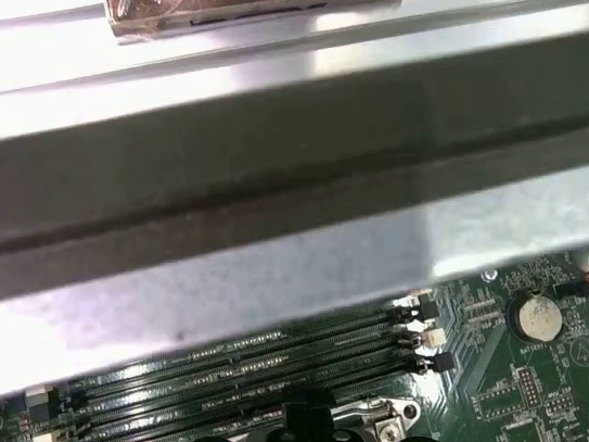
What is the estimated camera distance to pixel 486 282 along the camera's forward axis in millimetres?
195

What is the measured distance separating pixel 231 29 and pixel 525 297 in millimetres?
192

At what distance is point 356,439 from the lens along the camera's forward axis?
0.358 feet

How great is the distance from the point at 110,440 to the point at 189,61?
17.5 cm

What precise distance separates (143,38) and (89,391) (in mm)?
168

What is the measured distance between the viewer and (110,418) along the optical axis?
16.3 centimetres

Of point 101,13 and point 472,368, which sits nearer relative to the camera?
point 472,368

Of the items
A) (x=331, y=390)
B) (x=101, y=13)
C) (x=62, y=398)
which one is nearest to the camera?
(x=62, y=398)

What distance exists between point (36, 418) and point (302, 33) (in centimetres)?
20.9

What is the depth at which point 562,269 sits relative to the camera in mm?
200

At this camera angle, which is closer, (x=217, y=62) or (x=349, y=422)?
(x=349, y=422)

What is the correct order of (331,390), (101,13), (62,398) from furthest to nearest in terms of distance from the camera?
(101,13) > (331,390) > (62,398)

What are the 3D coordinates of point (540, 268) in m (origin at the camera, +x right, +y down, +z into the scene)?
(0.114, 0.022, 0.199)

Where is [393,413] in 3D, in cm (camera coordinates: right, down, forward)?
(4.1, 8.0, 17.5)

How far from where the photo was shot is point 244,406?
0.17 meters

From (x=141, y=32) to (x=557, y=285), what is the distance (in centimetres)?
23.4

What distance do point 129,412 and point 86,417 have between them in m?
0.02

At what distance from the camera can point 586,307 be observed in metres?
0.20

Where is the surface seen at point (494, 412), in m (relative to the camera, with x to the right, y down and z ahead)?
(0.087, 0.083, 0.183)

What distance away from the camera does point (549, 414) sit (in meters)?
0.19

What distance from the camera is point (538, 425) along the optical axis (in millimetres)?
184

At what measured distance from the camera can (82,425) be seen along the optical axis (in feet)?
0.52

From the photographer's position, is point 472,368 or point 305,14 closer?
point 472,368
